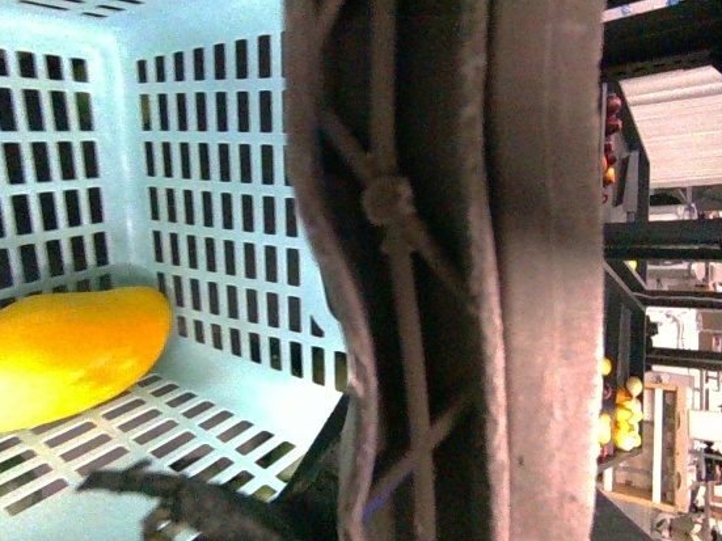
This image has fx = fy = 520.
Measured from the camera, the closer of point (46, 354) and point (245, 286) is point (46, 354).
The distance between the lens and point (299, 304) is 29 cm.
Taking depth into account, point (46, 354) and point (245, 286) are 10 cm apart.
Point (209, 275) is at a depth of 32 cm.
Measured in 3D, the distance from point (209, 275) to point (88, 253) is 7 cm.
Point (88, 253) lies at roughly 31 cm from the camera.
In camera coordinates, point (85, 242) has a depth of 31 cm.
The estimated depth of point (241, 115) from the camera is 28 cm.
